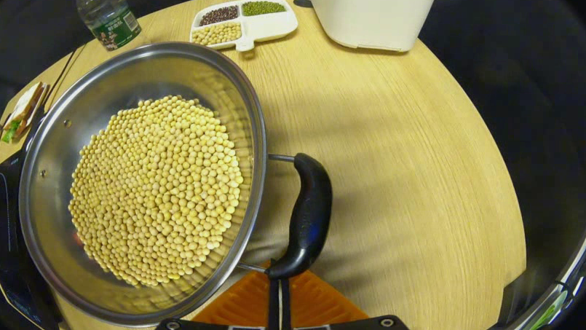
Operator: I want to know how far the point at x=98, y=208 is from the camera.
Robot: 178 millimeters.
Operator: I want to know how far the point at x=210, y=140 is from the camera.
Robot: 205 millimeters.
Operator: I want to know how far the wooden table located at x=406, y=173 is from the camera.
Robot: 209 millimeters.
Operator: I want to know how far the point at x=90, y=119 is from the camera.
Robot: 198 millimeters.
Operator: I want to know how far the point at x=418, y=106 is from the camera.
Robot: 241 millimeters.
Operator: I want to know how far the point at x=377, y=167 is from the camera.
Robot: 211 millimeters.
